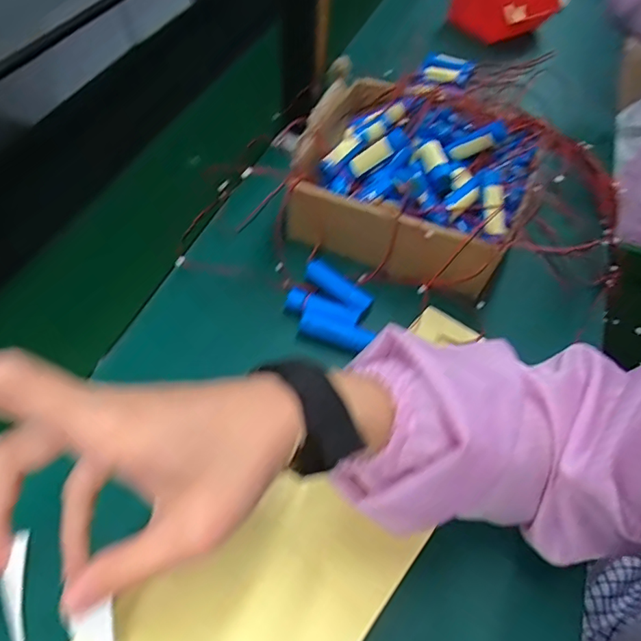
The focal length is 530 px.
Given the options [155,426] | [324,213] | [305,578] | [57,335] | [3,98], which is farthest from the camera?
[3,98]

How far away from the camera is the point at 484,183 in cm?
46.3

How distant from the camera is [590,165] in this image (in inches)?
21.97

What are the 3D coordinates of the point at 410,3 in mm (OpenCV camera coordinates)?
(147, -518, 870)

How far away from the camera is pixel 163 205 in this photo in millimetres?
649

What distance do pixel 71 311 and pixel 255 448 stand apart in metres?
0.584

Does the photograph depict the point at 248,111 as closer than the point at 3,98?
Yes

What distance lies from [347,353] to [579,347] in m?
0.183

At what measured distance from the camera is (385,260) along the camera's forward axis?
1.609 feet

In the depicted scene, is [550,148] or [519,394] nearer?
[519,394]

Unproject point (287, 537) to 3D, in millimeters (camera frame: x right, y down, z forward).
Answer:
(-20, 133, 326)

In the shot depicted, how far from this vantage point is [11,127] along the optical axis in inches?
83.95

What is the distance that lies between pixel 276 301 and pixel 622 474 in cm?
29.7

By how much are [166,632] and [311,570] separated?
0.294ft

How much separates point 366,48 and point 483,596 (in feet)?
2.817

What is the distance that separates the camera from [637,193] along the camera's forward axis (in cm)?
78.1

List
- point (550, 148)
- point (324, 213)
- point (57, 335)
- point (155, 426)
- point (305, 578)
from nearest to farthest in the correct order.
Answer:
1. point (155, 426)
2. point (305, 578)
3. point (324, 213)
4. point (550, 148)
5. point (57, 335)

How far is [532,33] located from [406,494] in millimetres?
843

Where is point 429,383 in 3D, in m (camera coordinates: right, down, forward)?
(0.055, 0.032, 0.270)

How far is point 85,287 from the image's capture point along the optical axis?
704mm

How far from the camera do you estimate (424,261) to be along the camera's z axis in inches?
18.43

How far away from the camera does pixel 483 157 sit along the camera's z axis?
535 millimetres

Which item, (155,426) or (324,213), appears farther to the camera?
(324,213)
